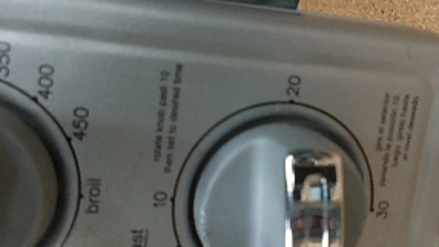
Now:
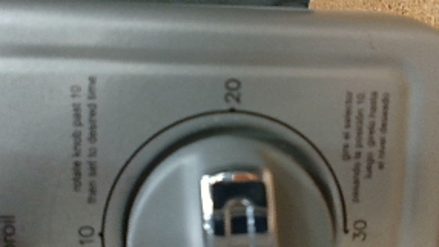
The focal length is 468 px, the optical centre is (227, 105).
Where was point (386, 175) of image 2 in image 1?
[408, 165]
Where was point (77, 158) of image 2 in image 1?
[159, 133]
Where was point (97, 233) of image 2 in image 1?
[169, 199]
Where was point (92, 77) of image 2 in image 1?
[180, 65]
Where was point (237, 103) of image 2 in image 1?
[296, 96]
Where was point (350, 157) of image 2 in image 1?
[382, 148]
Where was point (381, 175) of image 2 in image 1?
[404, 165]
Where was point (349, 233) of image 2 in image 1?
[374, 212]
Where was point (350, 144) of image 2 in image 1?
[383, 138]
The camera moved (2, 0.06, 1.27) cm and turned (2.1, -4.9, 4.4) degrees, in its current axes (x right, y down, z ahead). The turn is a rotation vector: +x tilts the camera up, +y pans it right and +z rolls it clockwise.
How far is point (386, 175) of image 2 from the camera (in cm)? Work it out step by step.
Match in image 1: (408, 165)
Lens distortion: small
Corrected for the turn = (408, 165) rotated by (-2.1, 4.9, -4.4) degrees = (462, 169)
Disparity in x = 462 - 386 = 76 px
Pixels from centre = 462 - 227 = 235 px
Depth = (focal length * move right - pixels from centre * move ahead) / disparity = (468 * 2 - 235 * 1.27) / 76 = (936 - 298.45) / 76 = 637.55 / 76 = 8.4 cm
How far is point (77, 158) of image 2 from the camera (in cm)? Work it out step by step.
Match in image 1: (159, 133)
Lens distortion: small
Corrected for the turn = (159, 133) rotated by (-2.1, 4.9, -4.4) degrees = (202, 154)
Disparity in x = 202 - 77 = 125 px
Pixels from centre = 202 - 227 = -25 px
Depth = (focal length * move right - pixels from centre * move ahead) / disparity = (468 * 2 - (-25) * 1.27) / 125 = (936 - (-31.75)) / 125 = 967.75 / 125 = 7.7 cm
